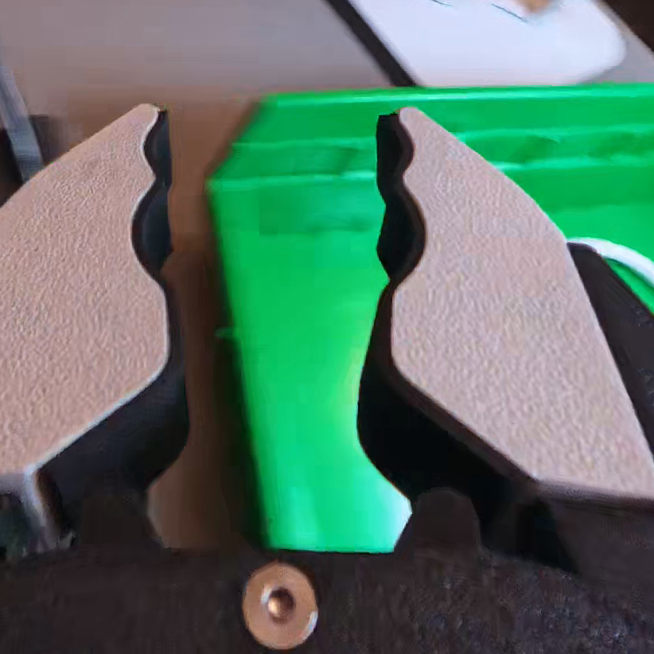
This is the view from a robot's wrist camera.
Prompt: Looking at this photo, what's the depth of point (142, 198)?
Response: 9.6 cm

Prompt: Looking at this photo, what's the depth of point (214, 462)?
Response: 27.8 cm

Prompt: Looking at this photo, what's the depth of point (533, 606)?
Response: 5.8 cm

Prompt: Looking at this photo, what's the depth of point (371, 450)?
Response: 8.6 cm

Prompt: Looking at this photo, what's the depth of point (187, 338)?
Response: 28.7 cm

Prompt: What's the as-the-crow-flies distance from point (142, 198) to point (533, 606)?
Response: 7.1 cm

